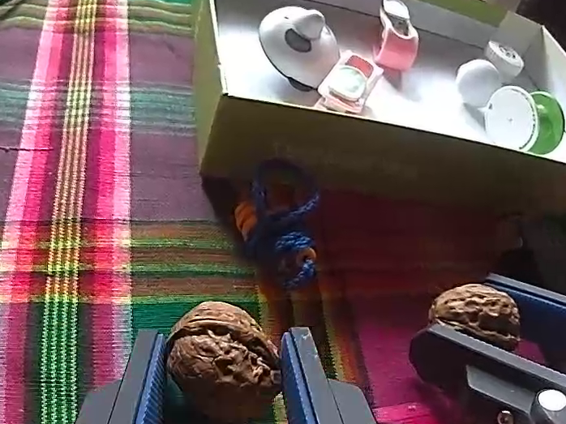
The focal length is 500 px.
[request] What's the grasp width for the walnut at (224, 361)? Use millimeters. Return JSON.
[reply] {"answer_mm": 23}
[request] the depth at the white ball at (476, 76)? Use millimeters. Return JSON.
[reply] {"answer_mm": 227}
